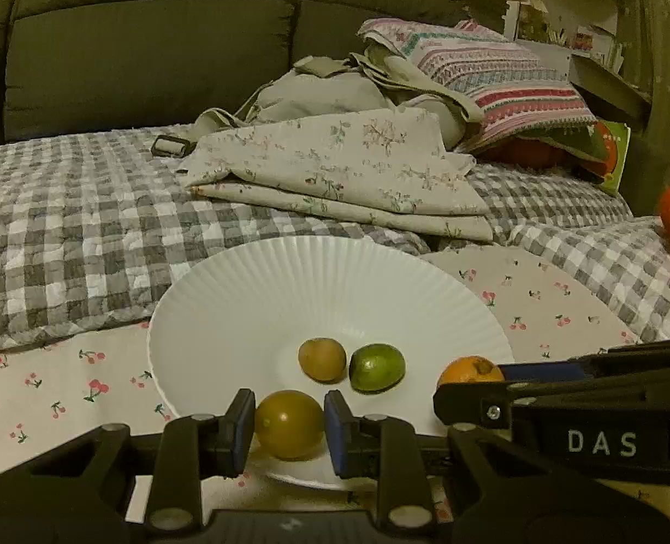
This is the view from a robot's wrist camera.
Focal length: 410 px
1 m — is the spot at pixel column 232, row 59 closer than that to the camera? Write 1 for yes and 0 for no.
1
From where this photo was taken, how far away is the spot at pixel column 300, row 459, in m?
0.152 m
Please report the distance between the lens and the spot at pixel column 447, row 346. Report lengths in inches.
10.0 in
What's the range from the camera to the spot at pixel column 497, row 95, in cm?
52.4 cm
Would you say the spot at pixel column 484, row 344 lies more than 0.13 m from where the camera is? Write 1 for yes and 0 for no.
1
